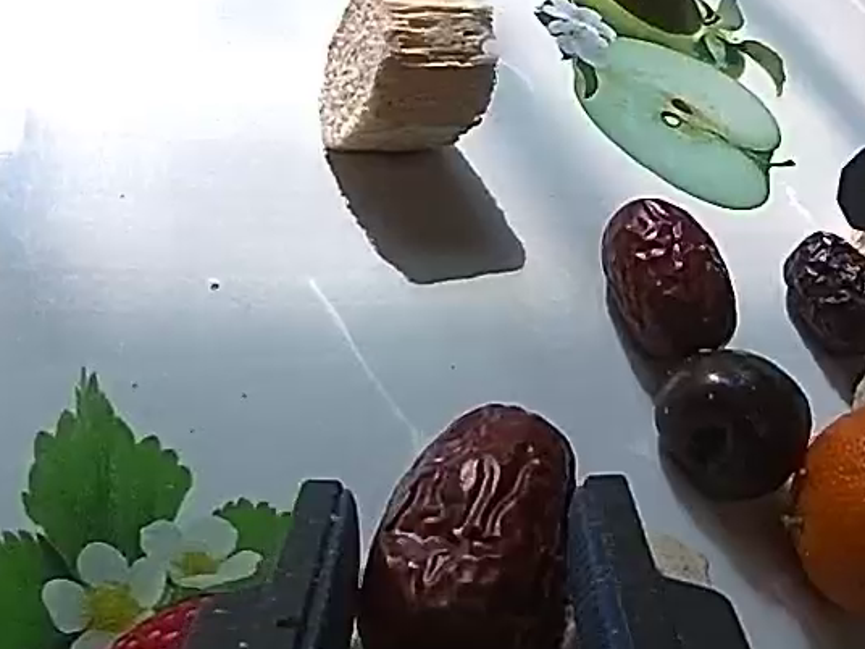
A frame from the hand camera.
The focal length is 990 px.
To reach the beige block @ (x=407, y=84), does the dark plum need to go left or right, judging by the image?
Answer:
left
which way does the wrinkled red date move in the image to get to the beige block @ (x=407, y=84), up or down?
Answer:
up
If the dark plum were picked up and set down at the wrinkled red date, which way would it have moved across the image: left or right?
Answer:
left
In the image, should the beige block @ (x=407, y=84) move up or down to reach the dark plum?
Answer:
down
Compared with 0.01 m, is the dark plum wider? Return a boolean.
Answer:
true
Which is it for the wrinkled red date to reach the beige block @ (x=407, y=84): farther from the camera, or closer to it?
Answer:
farther
